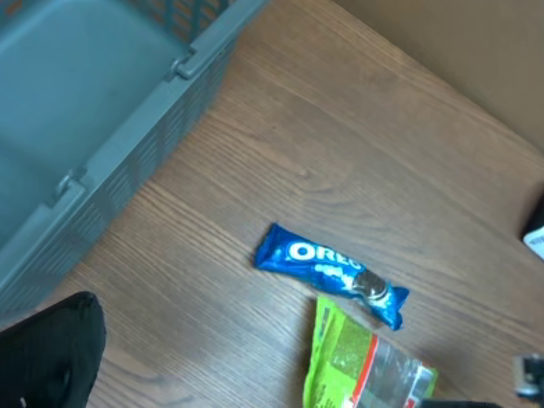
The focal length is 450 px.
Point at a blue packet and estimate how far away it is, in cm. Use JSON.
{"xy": [292, 256], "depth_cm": 51.6}
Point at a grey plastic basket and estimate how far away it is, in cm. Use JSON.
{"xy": [72, 11], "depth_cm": 54.8}
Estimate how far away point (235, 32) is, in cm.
30.8
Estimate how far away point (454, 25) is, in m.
0.62
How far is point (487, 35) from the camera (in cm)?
60.7
